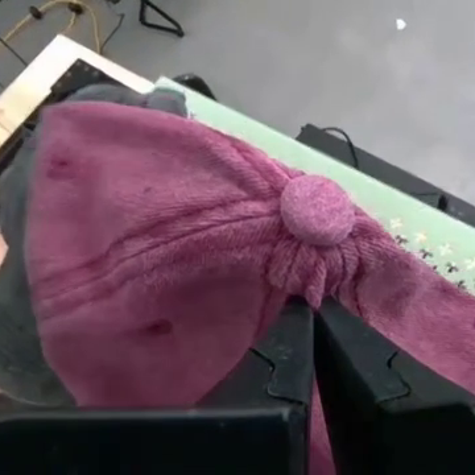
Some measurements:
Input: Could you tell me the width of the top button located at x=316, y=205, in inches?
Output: 0.7 in or so.
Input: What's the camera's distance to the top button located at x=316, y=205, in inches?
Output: I'd say 4.3 in.
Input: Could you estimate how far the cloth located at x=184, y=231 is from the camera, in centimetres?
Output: About 11.3 cm from the camera.
